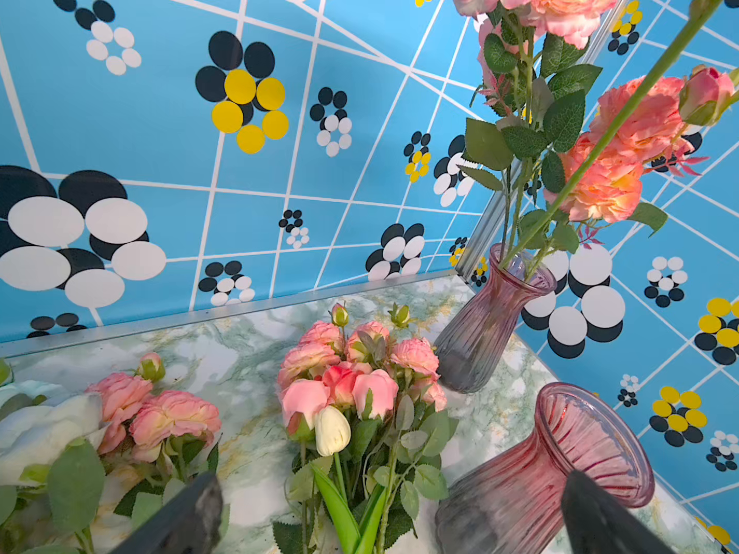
If this photo were rotated 90 degrees clockwise, would the ribbed pink vase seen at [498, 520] end up nearer the bottom or top?
a. top
b. bottom
Answer:
b. bottom
If someone blew on the ribbed pink vase from the side facing away from the middle of the photo, which way would it drift in the image, right or left?
a. left
b. right
Answer:
a. left
